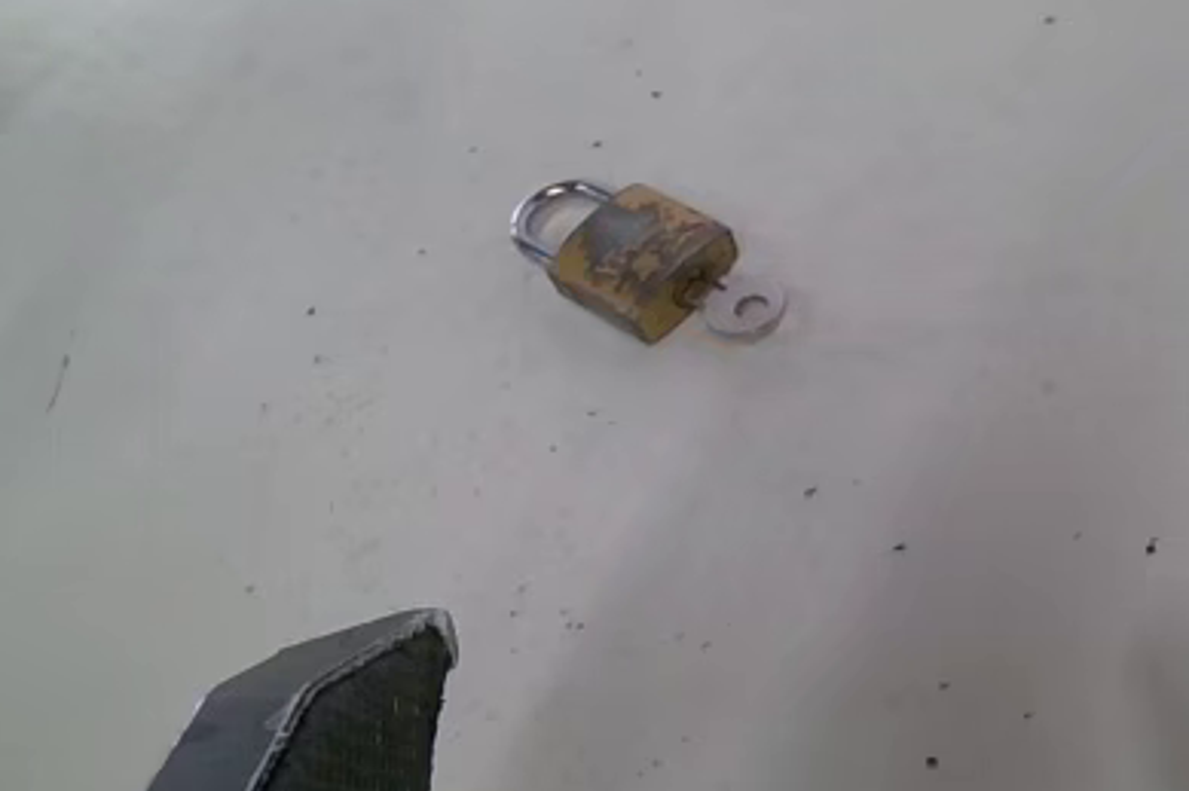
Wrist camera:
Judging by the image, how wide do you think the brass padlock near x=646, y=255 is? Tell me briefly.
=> Just about 0.9 in.
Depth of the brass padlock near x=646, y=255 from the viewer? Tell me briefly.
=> It's about 7.3 in away.
